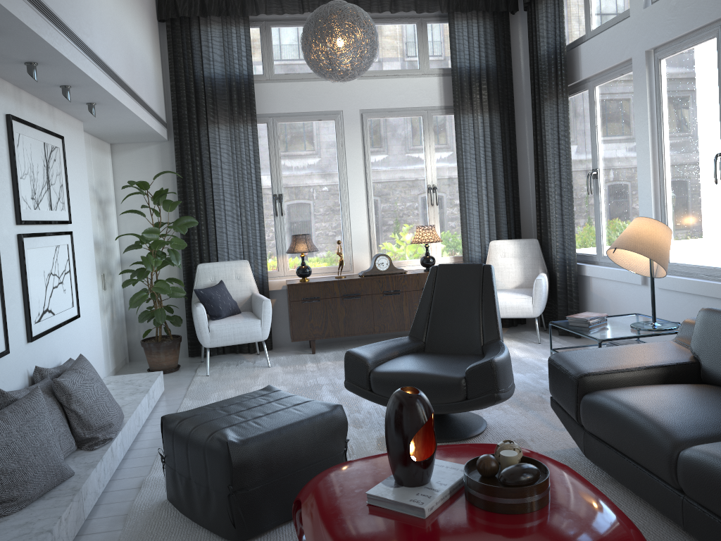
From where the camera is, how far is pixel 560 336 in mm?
5274

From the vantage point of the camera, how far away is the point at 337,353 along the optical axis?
16.9 feet

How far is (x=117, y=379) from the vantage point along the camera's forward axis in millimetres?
4175

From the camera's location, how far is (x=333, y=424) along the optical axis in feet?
8.19

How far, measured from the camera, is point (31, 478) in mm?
2311

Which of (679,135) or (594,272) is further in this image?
(594,272)

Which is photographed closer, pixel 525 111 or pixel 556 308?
pixel 556 308

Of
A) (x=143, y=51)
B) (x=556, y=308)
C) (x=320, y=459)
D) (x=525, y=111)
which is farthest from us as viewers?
(x=525, y=111)

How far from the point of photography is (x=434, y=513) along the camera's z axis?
5.61 feet

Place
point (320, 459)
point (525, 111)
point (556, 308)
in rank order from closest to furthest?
point (320, 459), point (556, 308), point (525, 111)

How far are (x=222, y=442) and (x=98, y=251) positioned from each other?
299 cm

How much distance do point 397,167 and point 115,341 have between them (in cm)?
285

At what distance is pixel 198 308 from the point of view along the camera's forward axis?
4.69 meters

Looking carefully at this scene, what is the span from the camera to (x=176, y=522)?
241 centimetres

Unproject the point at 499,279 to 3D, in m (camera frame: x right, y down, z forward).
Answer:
(1.25, 0.30, 5.62)

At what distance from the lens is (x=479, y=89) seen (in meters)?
5.71

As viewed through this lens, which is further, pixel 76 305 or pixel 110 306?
pixel 110 306

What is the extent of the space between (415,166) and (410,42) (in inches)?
44.6

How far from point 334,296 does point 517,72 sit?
2.75 m

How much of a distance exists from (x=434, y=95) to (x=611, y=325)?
2.96 meters

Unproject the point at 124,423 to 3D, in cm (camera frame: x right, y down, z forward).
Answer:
(-121, 91, 320)

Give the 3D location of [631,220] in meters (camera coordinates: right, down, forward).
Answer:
(1.96, -0.18, 4.52)

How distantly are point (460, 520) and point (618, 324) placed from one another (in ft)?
7.53
